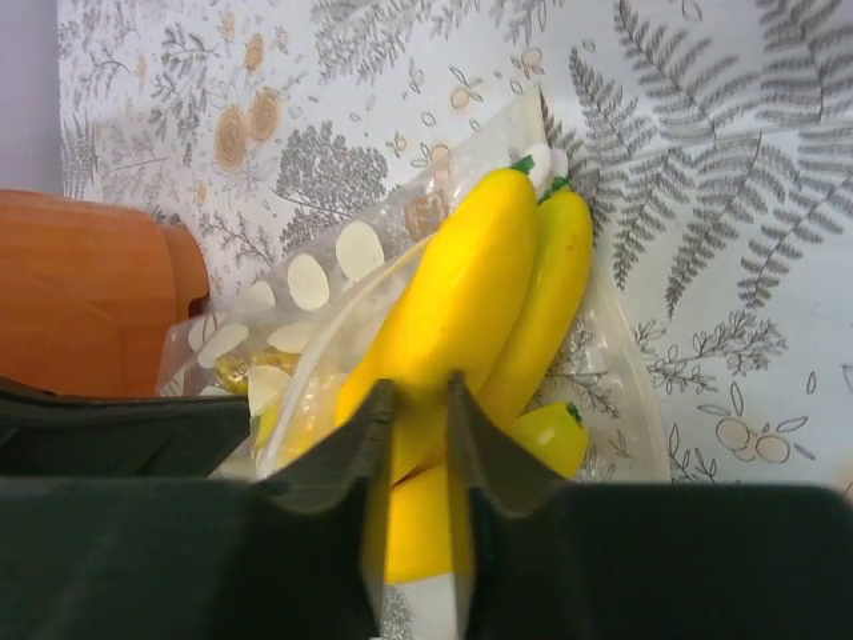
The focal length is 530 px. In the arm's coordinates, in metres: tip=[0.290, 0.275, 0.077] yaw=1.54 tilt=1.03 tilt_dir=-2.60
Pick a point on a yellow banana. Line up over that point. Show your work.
Yellow banana: at (451, 320)
Going straight down, the gripper lands at: (422, 393)
Gap right in the picture ~ 0.007 m
Gap up in the picture ~ 0.020 m
Picture right, in the arm's axes = (cos(yaw), sin(yaw)) = (cos(1.54), sin(1.54)) = (0.031, 1.000)
Picture up, in the arm's axes = (-sin(yaw), cos(yaw)) = (-1.000, 0.031)
Move = gap right * picture right + gap up * picture up = 0.007 * (0.031, 1.000) + 0.020 * (-1.000, 0.031) = (-0.020, 0.008) m
New position = tip + move = (0.290, 0.275) + (-0.020, 0.008) = (0.270, 0.283) m
Length of the move = sqrt((-0.020)**2 + 0.008**2) = 0.022 m
Lined up to begin with (within 0.02 m)? 0.022 >= 0.02, so no
